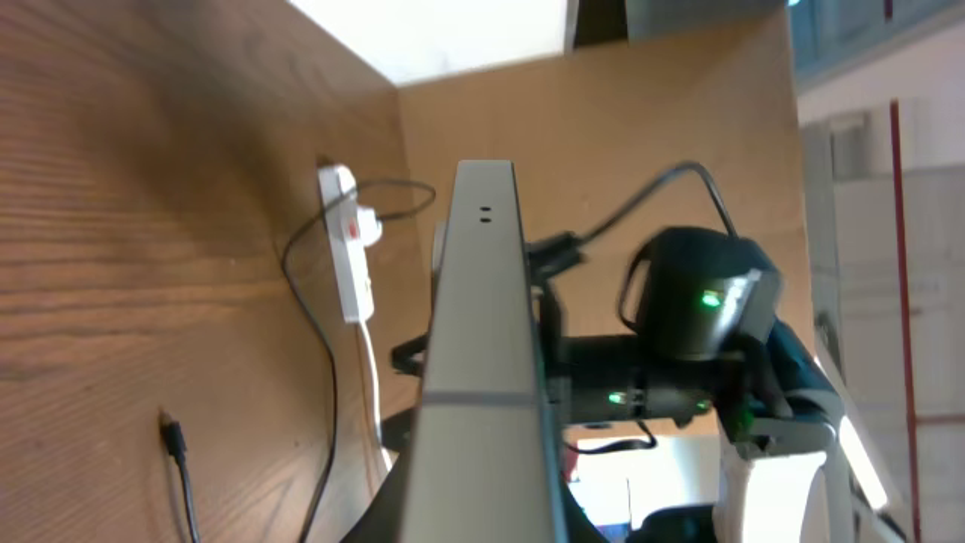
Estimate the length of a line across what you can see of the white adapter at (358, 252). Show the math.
Actual span ≈ 21.1 cm
Endpoints: (343, 166), (370, 316)
Span in pixels = √((370 - 343)² + (316 - 166)²) = 152 px
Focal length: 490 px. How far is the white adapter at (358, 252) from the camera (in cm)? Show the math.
Distance from the camera = focal length · actual span / span in pixels = 490 · 21.1 / 152 = 68.0 cm
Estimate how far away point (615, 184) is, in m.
1.001
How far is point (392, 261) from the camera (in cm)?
90.7
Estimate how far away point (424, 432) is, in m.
0.068
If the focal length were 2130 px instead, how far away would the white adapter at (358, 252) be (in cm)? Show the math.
Distance from the camera = focal length · actual span / span in pixels = 2130 · 21.1 / 152 = 295.7 cm
